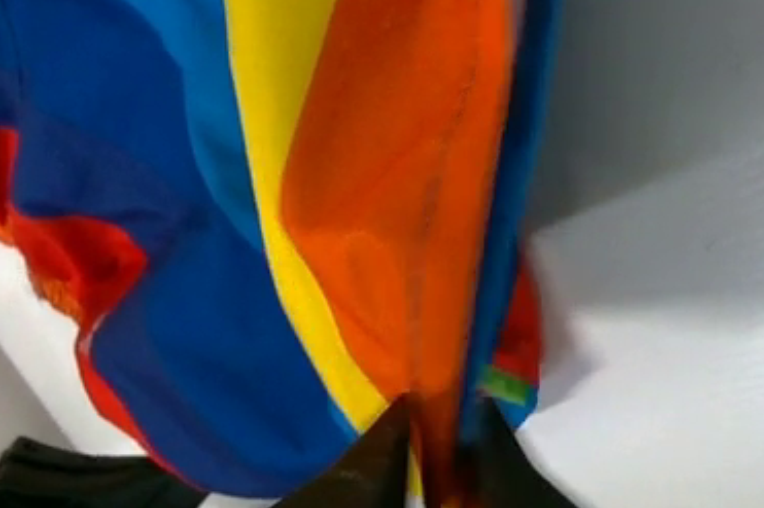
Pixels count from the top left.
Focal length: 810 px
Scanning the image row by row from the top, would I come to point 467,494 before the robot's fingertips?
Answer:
no
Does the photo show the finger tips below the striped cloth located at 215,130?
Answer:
yes
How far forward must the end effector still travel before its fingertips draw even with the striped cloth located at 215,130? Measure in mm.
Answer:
130
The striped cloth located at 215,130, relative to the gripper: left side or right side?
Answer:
left
